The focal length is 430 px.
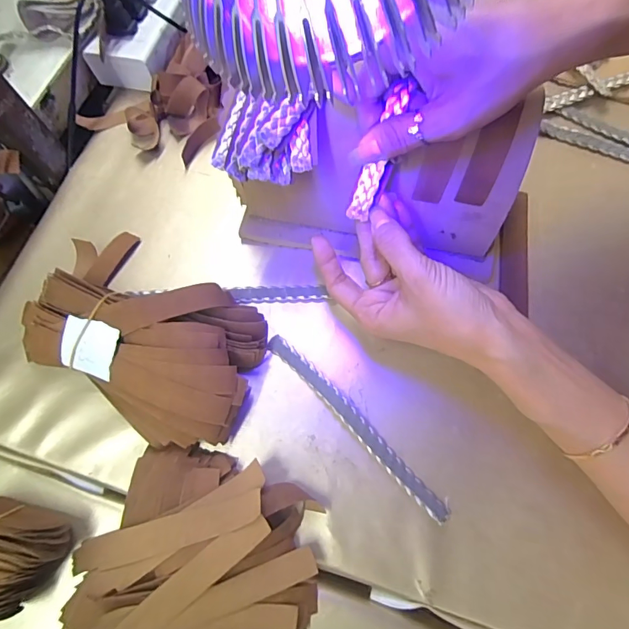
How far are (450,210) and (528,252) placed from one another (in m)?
0.095

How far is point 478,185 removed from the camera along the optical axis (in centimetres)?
28.2

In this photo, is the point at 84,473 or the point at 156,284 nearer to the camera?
the point at 84,473

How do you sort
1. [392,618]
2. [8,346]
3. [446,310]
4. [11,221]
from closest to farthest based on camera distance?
1. [446,310]
2. [392,618]
3. [8,346]
4. [11,221]

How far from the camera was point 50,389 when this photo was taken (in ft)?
1.081

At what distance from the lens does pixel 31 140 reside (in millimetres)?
355

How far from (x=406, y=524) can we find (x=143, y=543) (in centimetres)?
17.1

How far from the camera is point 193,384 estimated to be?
0.287 meters

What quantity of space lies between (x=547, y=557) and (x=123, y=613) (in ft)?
0.880

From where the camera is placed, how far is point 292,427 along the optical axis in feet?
1.038

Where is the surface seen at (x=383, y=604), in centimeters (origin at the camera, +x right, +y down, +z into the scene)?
(4.6, 19.2, 28.7)

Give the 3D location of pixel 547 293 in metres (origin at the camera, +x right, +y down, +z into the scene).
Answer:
(0.186, -0.017, 0.343)

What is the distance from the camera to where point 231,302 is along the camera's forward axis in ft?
1.051

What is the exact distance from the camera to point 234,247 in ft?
1.204

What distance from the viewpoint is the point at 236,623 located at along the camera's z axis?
261mm

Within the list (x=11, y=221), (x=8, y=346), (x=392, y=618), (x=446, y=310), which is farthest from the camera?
(x=11, y=221)

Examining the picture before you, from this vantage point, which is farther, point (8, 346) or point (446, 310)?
point (8, 346)

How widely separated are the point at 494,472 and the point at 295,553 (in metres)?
0.149

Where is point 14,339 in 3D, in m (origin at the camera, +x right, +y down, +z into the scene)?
(-0.239, 0.020, 0.341)

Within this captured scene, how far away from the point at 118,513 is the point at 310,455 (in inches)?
5.64

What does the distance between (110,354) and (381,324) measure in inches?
7.35

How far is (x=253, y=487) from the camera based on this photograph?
27.4 centimetres

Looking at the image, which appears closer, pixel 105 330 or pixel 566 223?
pixel 105 330
